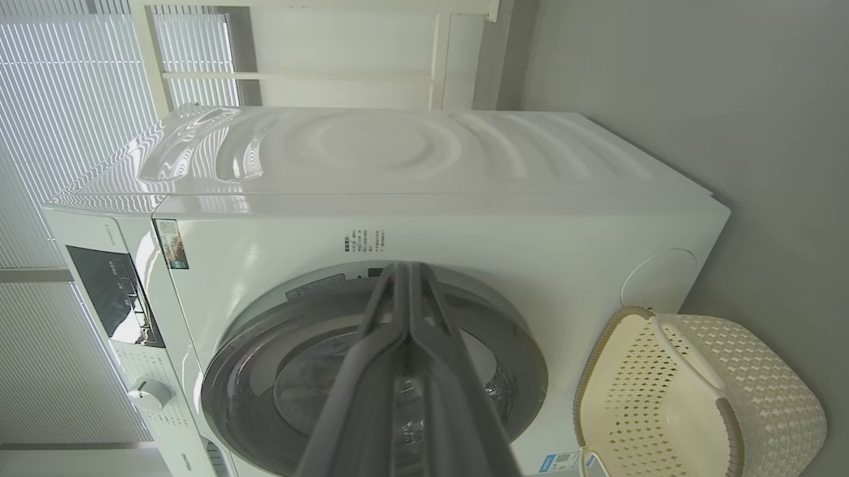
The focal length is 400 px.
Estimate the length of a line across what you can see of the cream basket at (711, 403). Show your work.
Real span ≈ 31.0 cm
Edge pixels: (573, 403), (820, 403)
Apparent span = 820 - 573 = 247 px
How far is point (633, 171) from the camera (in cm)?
59.8
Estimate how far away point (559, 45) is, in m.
0.978
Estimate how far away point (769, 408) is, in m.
0.384
